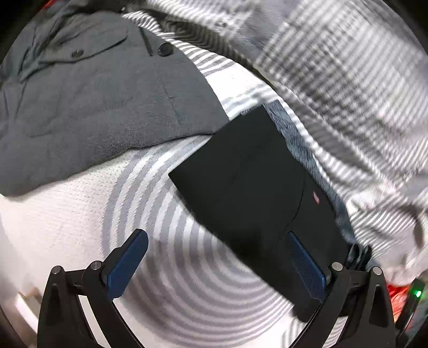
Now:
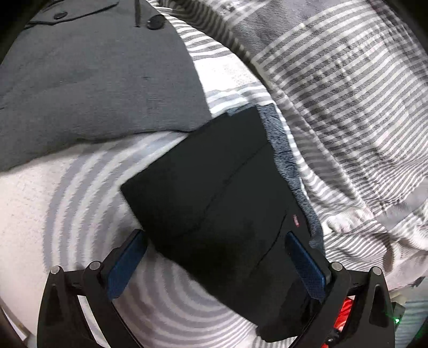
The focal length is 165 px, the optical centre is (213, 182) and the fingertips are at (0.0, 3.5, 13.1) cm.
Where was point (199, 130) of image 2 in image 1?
[219, 131]
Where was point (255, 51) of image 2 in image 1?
[254, 57]
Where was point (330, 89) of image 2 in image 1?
[324, 74]
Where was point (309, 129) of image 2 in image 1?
[316, 115]
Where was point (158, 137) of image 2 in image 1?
[190, 140]
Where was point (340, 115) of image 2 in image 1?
[339, 96]
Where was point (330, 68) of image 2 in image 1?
[319, 56]
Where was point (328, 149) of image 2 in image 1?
[337, 130]
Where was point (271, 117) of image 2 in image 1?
[277, 110]
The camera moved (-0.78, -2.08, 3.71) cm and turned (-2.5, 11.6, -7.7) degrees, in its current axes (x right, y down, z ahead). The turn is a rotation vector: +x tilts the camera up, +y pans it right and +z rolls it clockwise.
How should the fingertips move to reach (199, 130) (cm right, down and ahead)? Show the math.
Match in image 1: (219, 131)
Lens distortion: small
Corrected for the turn = (219, 131) rotated by (2.5, -11.6, 7.7) degrees = (193, 122)
Disparity in y = 122 - 130 = -8 px, too small to triangulate
Estimated depth ≈ 13.0 cm
Right of the camera = (x - centre x) · depth / focal length = (199 - 213) · 13.0 / 165 = -1.1 cm
Down from the camera = (y - centre y) · depth / focal length = (130 - 182) · 13.0 / 165 = -4.1 cm
From the fingertips = (right, down, depth) - fingertips = (-1.1, -4.1, 13.0) - (0.0, 3.5, 13.1) = (-1.1, -7.6, -0.1) cm
Between the fingers? no
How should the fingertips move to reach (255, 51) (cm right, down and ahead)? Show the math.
Match in image 1: (254, 57)
Lens distortion: too large to triangulate
Estimated depth ≈ 17.5 cm
Right of the camera ≈ 6.1 cm
Down from the camera ≈ -18.6 cm
From the fingertips = (right, down, depth) - fingertips = (6.1, -18.6, 17.5) - (0.0, 3.5, 13.1) = (6.1, -22.1, 4.4) cm
Between the fingers? no
